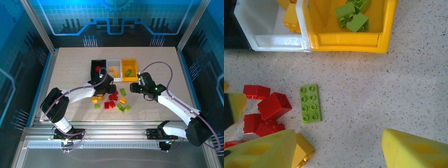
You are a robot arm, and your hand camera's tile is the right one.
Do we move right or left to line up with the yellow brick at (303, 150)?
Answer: left
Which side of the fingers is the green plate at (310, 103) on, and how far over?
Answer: left: 0.045m
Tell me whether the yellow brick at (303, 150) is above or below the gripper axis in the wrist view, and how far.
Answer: down: 0.099m
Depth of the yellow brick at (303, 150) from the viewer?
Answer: approximately 0.196m
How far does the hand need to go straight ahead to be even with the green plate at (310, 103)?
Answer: approximately 0.124m
